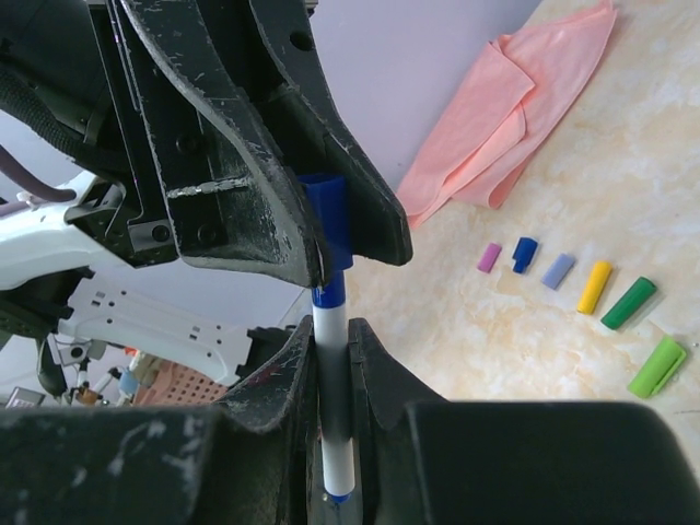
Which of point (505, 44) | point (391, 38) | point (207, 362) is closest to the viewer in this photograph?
point (207, 362)

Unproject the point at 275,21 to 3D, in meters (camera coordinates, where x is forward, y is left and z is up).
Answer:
(0.130, 0.023, 0.075)

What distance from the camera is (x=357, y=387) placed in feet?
0.309

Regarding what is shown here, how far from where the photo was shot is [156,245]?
152 mm

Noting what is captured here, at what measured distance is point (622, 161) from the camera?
0.358 m

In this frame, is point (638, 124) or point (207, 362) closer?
point (638, 124)

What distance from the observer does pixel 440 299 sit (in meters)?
0.491

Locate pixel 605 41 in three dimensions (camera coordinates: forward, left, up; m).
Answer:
(0.424, -0.256, 0.225)

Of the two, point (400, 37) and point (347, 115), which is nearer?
point (400, 37)

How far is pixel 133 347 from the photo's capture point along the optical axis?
0.480m

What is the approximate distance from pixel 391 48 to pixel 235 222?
24.12 inches

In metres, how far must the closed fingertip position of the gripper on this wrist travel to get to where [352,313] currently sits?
0.514

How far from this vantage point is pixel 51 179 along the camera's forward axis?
0.662 meters

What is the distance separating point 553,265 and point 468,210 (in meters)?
0.169

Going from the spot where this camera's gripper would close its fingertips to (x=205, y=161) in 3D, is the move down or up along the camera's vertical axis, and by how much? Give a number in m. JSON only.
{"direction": "up", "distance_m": 0.054}

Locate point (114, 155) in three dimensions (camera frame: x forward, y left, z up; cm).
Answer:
(22.4, 12.4, 5.8)

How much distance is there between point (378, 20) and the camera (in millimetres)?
623

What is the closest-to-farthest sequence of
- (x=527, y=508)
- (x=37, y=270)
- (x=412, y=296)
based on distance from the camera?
(x=527, y=508) < (x=37, y=270) < (x=412, y=296)

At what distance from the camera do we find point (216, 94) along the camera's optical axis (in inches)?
4.30

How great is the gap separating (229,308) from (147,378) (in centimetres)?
24.8

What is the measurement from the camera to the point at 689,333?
26.4 centimetres

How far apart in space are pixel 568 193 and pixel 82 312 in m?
0.498

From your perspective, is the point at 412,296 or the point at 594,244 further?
the point at 412,296

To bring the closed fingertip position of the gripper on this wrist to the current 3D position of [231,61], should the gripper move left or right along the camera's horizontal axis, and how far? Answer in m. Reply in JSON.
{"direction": "left", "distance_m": 0.034}

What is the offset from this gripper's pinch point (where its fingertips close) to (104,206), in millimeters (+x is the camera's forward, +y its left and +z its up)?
(105, 143, 56)

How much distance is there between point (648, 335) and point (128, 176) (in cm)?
34.2

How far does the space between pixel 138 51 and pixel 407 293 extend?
45.9cm
